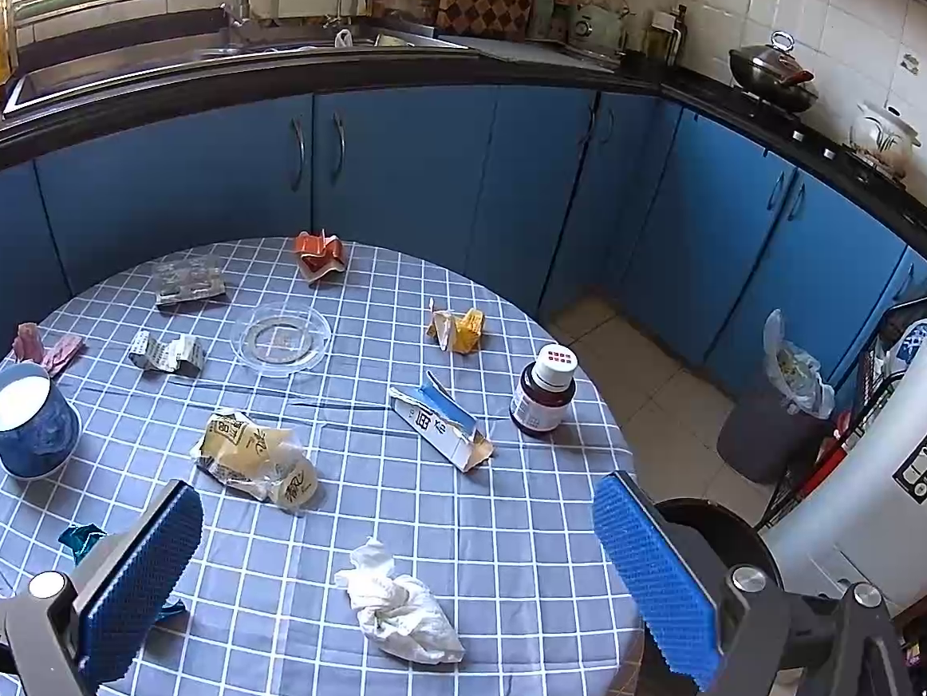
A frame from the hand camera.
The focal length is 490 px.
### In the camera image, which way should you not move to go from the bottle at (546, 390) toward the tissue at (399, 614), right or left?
right

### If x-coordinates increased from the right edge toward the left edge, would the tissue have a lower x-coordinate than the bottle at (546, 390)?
no

